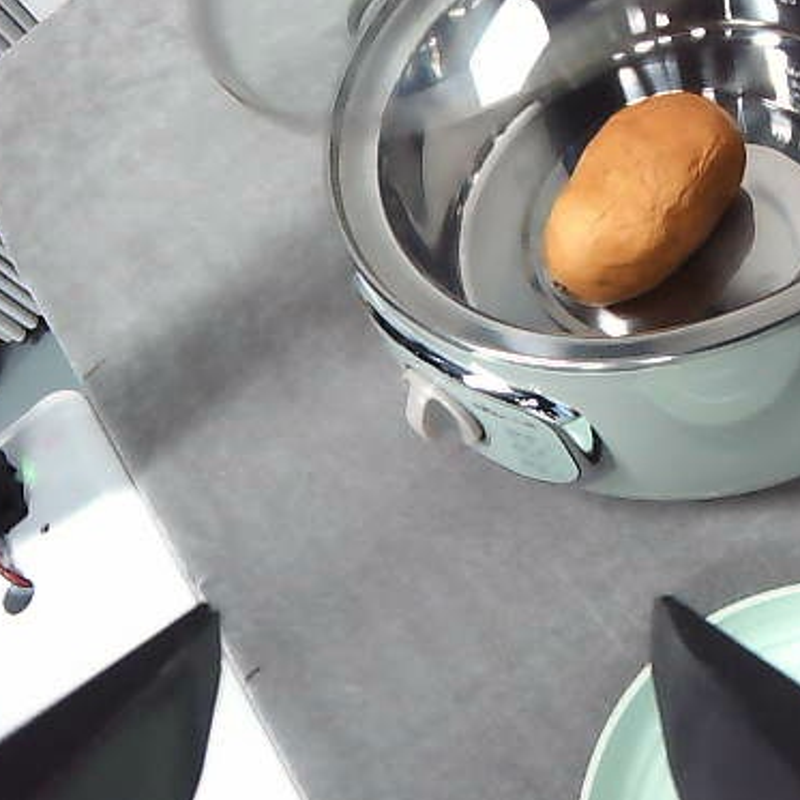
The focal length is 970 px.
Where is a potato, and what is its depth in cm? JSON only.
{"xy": [655, 183], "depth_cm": 36.0}
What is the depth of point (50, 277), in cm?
61.9
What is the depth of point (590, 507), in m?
0.42
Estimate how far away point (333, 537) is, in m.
0.46
